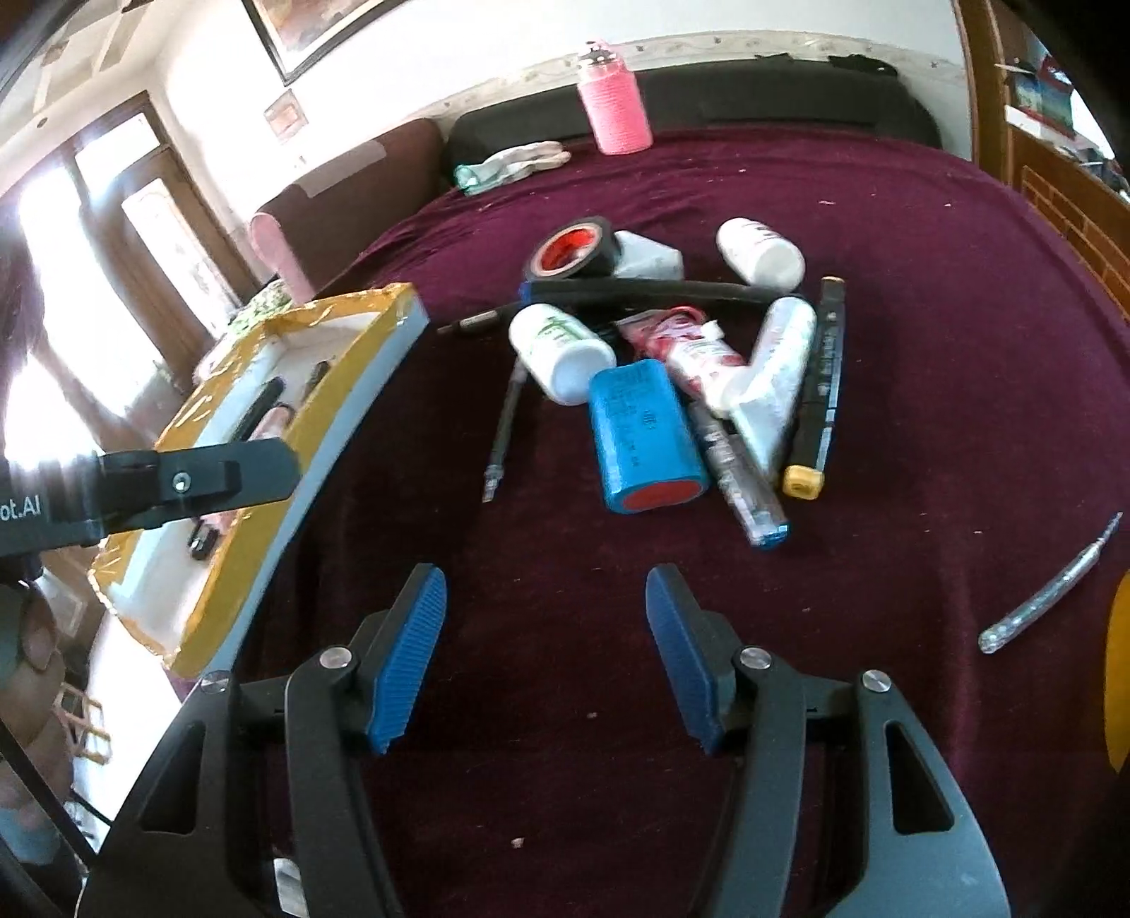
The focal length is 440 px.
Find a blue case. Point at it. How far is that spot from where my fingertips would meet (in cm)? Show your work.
Where the fingertips would meet: at (545, 583), depth ≈ 12.9 cm
Blue case: at (649, 460), depth ≈ 15.0 cm
Forward = object depth − fingertip depth = 15.0 − 12.9 = 2.1 cm
Right of the fingertips ≈ 3.6 cm
Down from the fingertips ≈ -3.7 cm
Straight-line distance = √(forward² + right² + down²) = √(2.1² + 3.6² + (-3.7)²) = 5.6 cm
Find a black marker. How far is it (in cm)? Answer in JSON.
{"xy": [802, 479], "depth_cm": 13.1}
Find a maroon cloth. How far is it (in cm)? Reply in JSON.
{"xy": [551, 671], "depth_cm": 13.0}
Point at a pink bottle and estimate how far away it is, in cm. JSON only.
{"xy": [609, 90], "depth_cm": 42.2}
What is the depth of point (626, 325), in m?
0.21
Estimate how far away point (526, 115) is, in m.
1.25
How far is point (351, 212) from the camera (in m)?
1.24
